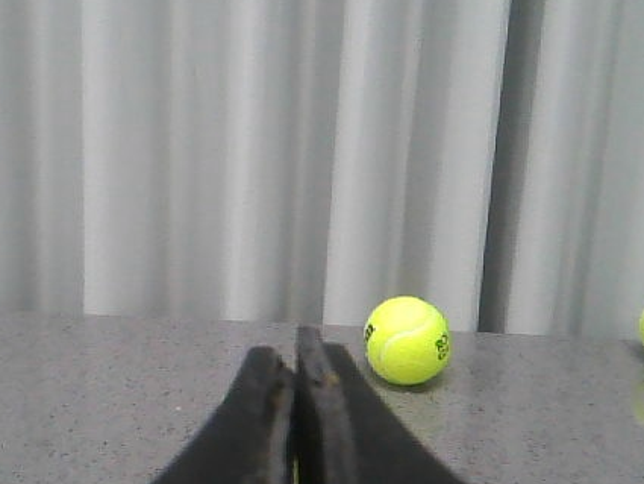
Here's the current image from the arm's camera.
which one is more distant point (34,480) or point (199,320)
point (199,320)

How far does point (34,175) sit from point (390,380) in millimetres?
roughly 382 millimetres

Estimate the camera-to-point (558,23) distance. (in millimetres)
roughly 651 millimetres

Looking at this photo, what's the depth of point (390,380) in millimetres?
roughly 584 millimetres

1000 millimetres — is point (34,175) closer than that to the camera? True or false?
true

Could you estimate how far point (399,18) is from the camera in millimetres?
roughly 659 millimetres

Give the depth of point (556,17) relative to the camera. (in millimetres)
roughly 651 millimetres

